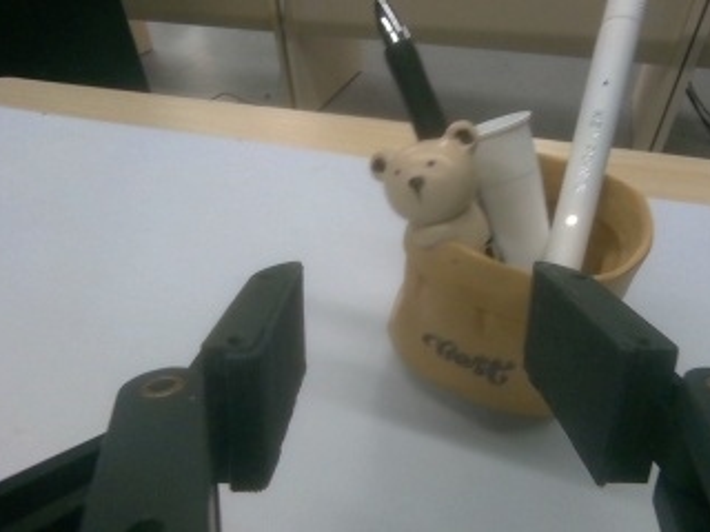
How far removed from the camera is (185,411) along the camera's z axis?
6.3 centimetres

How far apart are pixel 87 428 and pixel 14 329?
82 millimetres

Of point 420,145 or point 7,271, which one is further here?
point 7,271

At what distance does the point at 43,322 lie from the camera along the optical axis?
24.4cm

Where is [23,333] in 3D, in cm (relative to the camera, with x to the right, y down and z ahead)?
(-16.1, 3.3, 24.0)

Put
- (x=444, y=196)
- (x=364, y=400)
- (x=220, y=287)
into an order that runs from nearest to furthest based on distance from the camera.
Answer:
(x=444, y=196) → (x=364, y=400) → (x=220, y=287)

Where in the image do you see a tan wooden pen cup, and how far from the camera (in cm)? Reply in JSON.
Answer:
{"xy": [509, 322], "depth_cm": 14.9}

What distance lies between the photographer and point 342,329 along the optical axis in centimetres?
22.6

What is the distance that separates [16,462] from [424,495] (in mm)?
156

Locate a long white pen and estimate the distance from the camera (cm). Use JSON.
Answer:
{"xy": [595, 123], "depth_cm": 16.1}

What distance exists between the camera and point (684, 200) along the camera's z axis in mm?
311

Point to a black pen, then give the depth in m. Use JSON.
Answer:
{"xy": [411, 76], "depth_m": 0.160}

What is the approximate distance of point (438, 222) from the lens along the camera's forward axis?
0.474 feet

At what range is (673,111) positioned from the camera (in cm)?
134.0

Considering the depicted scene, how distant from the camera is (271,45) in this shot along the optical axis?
253.9 centimetres

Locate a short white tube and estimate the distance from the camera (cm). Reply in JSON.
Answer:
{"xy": [513, 182], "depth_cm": 16.1}

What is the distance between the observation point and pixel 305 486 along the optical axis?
0.174 metres

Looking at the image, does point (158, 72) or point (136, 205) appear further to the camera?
point (158, 72)

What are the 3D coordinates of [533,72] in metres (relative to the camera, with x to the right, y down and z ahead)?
(0.797, -0.865, 2.110)

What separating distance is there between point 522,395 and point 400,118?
69.60 inches

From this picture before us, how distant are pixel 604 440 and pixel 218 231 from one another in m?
0.252
